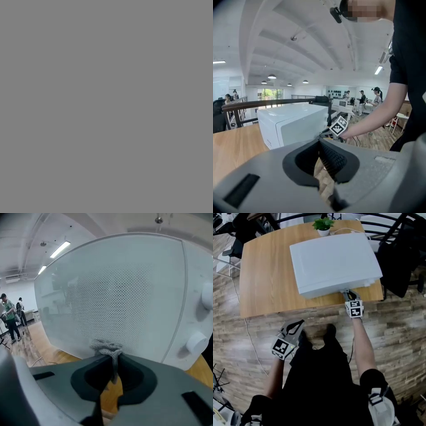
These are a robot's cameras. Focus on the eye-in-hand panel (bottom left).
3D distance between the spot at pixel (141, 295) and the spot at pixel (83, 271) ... 106mm
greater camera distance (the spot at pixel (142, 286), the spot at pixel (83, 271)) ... the spot at pixel (83, 271)
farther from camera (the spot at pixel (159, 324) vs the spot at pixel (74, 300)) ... the spot at pixel (74, 300)
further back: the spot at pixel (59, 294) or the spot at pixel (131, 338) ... the spot at pixel (59, 294)
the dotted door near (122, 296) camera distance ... 95mm
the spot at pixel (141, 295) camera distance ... 86mm
